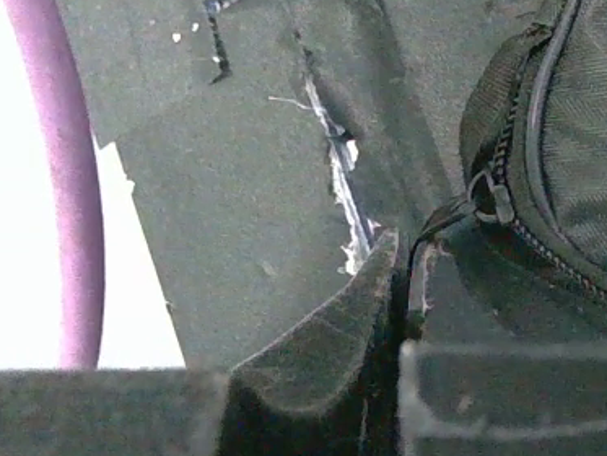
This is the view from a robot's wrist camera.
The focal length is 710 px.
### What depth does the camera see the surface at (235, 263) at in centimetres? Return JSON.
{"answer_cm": 17.7}

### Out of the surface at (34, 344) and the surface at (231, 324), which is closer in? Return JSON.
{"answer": "surface at (231, 324)"}

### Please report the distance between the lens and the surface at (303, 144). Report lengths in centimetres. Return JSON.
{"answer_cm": 16.6}

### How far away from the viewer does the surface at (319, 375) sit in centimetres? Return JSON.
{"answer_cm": 7.7}

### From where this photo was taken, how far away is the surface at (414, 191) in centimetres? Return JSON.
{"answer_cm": 15.4}

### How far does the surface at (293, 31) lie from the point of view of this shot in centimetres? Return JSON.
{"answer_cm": 16.5}

